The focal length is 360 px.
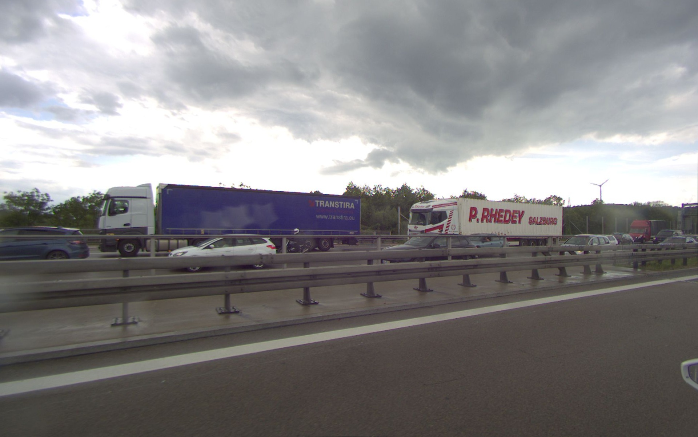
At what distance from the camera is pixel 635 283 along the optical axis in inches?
343

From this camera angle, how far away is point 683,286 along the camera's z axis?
8601 mm

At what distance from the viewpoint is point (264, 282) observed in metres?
5.47

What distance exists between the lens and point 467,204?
27.1m

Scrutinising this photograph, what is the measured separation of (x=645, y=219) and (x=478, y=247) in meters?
59.0

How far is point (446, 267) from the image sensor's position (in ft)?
24.7

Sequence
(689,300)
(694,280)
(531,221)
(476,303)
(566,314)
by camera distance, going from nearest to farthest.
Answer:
(566,314), (476,303), (689,300), (694,280), (531,221)

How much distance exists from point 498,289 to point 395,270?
94.5 inches

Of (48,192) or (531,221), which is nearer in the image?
(531,221)

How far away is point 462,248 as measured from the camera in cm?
813

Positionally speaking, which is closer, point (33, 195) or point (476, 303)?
point (476, 303)

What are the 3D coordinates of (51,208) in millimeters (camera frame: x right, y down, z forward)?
(-48224, -2032, 57578)

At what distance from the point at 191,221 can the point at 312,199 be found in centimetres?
807

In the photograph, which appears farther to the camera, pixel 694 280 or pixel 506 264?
pixel 694 280

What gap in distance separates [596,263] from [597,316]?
6812mm

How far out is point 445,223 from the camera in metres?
26.0

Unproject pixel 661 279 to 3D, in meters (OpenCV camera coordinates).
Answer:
(8.22, 1.50, 9.52)

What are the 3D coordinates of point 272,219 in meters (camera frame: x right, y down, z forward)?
(-5.27, -0.11, 23.77)

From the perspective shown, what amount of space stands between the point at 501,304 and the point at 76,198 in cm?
6832

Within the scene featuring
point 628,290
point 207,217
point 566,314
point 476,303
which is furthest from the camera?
point 207,217

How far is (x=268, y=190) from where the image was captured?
23.7 m

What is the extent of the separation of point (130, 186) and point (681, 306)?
74.2 feet

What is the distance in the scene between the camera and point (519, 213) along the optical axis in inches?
1201
